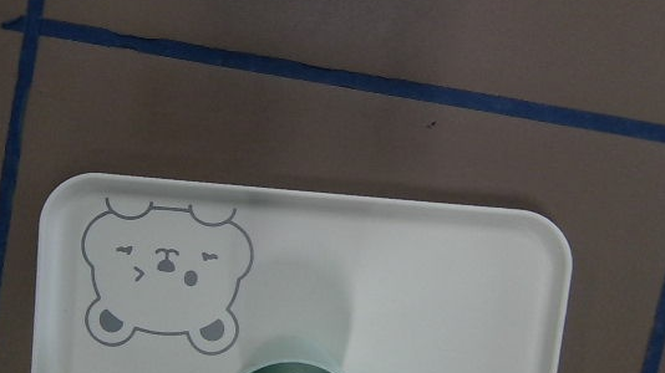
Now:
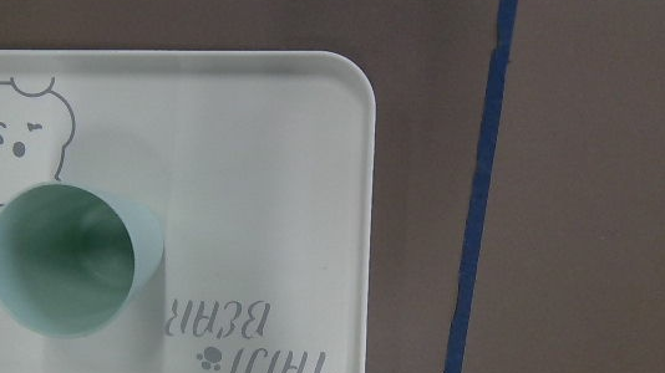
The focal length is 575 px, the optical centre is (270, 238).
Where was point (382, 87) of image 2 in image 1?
[571, 245]
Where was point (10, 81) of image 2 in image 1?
[188, 208]
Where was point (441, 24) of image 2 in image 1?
[632, 188]
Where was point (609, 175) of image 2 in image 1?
out of view
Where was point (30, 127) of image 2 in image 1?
[205, 256]
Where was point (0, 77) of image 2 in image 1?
[178, 204]
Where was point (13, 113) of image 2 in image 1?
[188, 241]
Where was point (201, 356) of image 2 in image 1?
out of view
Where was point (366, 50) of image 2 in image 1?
[558, 207]
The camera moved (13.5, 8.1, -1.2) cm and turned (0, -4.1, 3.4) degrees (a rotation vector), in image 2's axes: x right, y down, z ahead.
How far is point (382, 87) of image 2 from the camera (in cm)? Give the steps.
In image 1: (571, 245)
Lens distortion: small
Corrected for the turn = (571, 245) rotated by (0, 4.1, -3.4) degrees = (625, 225)
Parallax in x = 625 − 382 = 243 px
Pixels from centre = 625 − 270 = 355 px
Depth = (focal length × move right − pixels from centre × move ahead) / parallax = (575 × 13.5 − 355 × (-1.2)) / 243 = (7762.5 − (-426)) / 243 = 8188.5 / 243 = 33.7 cm
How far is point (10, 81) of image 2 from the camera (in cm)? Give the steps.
In image 1: (188, 208)
Lens distortion: small
Corrected for the turn = (188, 208) rotated by (0, 4.1, -3.4) degrees = (228, 212)
Parallax in x = 228 − 10 = 218 px
Pixels from centre = 228 − 270 = -42 px
Depth = (focal length × move right − pixels from centre × move ahead) / parallax = (575 × 13.5 − (-42) × (-1.2)) / 218 = (7762.5 − 50.4) / 218 = 7712.1 / 218 = 35.4 cm
